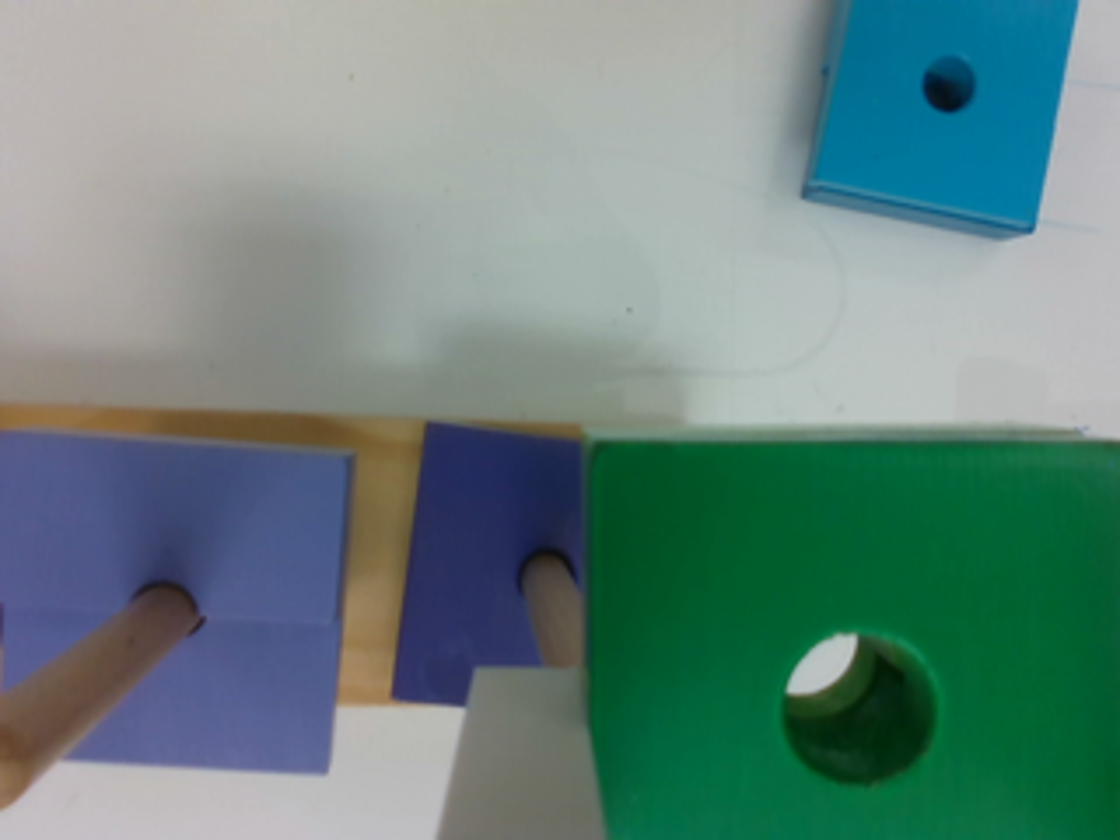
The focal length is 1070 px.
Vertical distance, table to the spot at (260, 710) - 7.9 centimetres.
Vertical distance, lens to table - 33.6 centimetres.
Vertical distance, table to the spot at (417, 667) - 3.6 centimetres.
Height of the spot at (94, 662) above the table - 14.3 centimetres.
